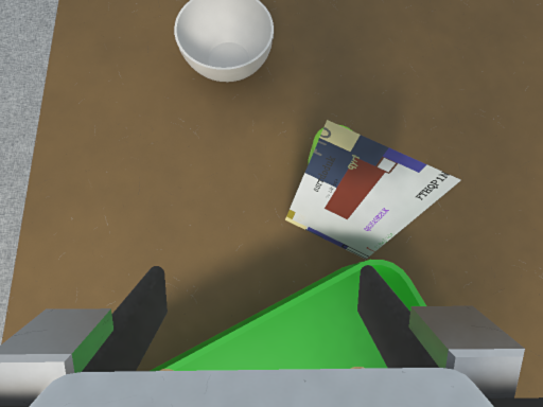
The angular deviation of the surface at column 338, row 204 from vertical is 16 deg.
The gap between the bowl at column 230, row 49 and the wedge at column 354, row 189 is 0.113 metres.
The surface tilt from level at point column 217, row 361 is 0 deg.
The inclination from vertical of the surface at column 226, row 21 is 38 deg.
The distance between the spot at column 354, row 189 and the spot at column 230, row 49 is 0.219 metres.
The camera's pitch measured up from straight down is 16 deg.
